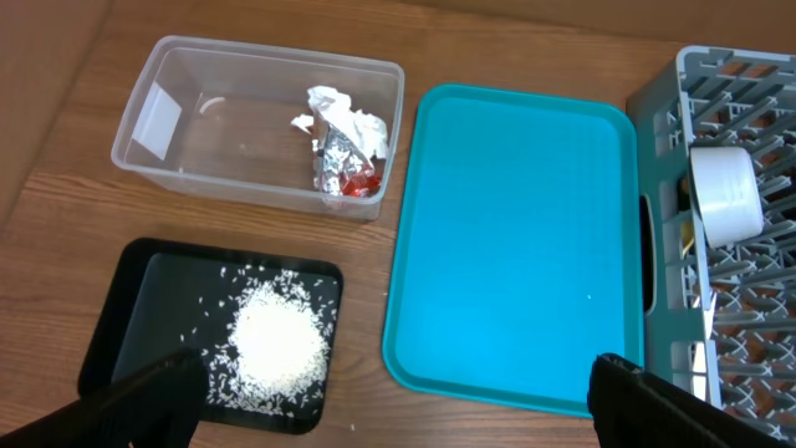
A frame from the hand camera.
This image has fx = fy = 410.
<question>Relative to the hand, does the teal tray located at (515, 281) fall on the left or right? Answer in a sentence.</question>
<answer>Compared with the jaws, the teal tray is off to the right.</answer>
<question>From the camera, how far is the teal tray? A rough figure will do. Answer in a sentence.</question>
<answer>The teal tray has a depth from the camera of 51 centimeters.</answer>
